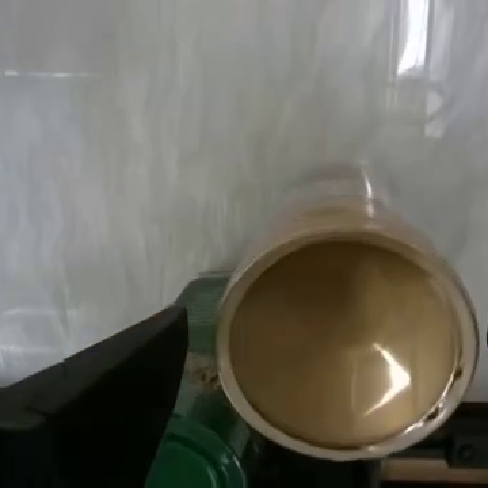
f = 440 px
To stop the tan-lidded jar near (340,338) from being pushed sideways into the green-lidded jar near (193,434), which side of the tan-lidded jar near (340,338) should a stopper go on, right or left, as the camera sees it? Left.
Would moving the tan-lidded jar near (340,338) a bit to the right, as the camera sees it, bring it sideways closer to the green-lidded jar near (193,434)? No.
